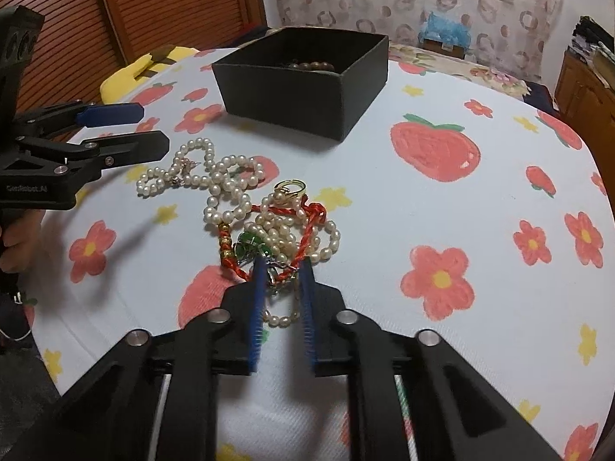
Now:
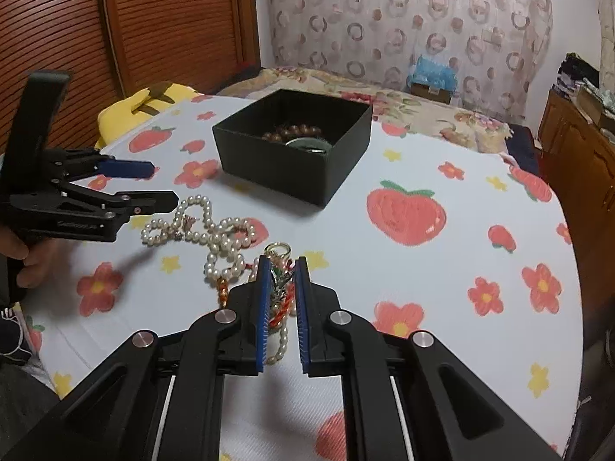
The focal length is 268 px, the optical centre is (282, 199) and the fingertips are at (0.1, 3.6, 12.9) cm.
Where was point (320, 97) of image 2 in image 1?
[330, 31]
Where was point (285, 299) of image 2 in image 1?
[299, 246]
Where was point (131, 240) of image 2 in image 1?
[126, 194]
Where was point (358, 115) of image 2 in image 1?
[373, 43]
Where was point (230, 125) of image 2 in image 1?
[231, 61]
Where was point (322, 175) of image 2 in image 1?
[338, 101]
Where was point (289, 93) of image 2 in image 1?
[296, 31]
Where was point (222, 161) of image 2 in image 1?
[225, 102]
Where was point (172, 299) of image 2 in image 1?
[168, 254]
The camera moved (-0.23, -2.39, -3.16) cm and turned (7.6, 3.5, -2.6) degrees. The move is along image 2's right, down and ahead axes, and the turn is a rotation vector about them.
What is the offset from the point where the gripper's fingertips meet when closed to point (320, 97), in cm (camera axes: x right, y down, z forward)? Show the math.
Match in image 1: (330, 31)
Lens distortion: too large to triangulate
Depth ≈ 30.6 cm
Right of the camera ≈ 4.6 cm
Down from the camera ≈ -12.5 cm
From the fingertips = (right, down, depth) - fingertips = (4.6, -12.5, 30.6) - (0.1, 3.6, 12.9) = (4.5, -16.1, 17.7) cm
Is that point where the fingertips would close? no
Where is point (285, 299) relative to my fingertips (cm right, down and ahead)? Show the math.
Match in image 1: (299, 246)
Lens distortion: too large to triangulate
Depth ≈ 16.4 cm
Right of the camera ≈ 0.2 cm
Down from the camera ≈ 6.5 cm
From the fingertips = (right, down, depth) - fingertips = (0.2, 6.5, 16.4) - (0.1, 3.6, 12.9) = (0.1, 2.9, 3.5) cm
Is that point where the fingertips would close? no
